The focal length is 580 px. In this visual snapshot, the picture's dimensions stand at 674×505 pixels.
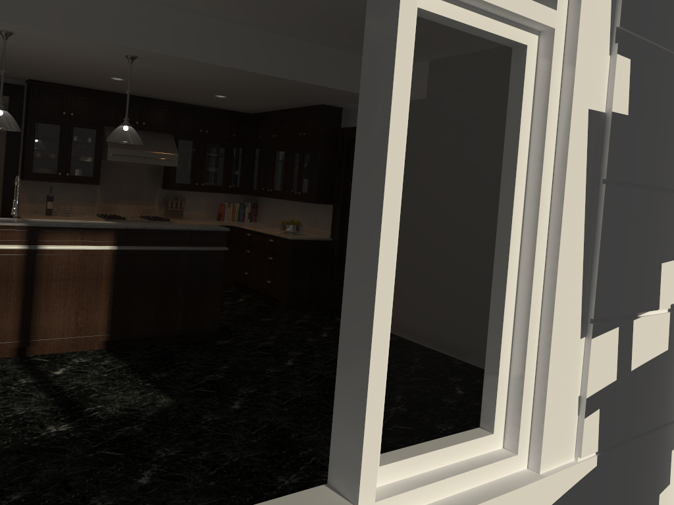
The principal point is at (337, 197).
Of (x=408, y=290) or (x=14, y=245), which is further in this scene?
(x=408, y=290)

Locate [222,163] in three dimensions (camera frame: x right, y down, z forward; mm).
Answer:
(-1720, -513, 8700)

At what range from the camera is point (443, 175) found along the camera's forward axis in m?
5.93

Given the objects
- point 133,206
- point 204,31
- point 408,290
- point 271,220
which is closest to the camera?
point 204,31

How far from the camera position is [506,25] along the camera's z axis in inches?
79.2

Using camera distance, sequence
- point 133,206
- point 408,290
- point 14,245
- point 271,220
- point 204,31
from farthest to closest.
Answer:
point 271,220, point 133,206, point 408,290, point 204,31, point 14,245

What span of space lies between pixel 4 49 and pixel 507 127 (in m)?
4.23

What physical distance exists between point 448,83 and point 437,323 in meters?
2.45

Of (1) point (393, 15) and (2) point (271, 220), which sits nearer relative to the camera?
(1) point (393, 15)

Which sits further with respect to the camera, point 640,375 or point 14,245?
point 14,245

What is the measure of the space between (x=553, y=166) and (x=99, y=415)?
315 cm

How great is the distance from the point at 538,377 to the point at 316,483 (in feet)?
4.96

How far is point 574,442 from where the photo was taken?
7.31 ft

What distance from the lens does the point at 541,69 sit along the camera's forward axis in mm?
2108

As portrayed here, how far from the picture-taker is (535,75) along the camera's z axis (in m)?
2.12

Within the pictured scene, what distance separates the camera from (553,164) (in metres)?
2.12

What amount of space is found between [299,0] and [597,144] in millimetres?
2988

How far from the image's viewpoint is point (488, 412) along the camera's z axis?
6.99 ft

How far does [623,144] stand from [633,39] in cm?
42

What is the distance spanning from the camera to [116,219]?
298 inches

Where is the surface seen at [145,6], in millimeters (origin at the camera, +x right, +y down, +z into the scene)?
(-1621, -1619, 4910)

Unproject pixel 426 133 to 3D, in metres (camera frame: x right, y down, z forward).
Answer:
(0.95, -0.69, 6.18)

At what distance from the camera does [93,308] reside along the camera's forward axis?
16.1ft
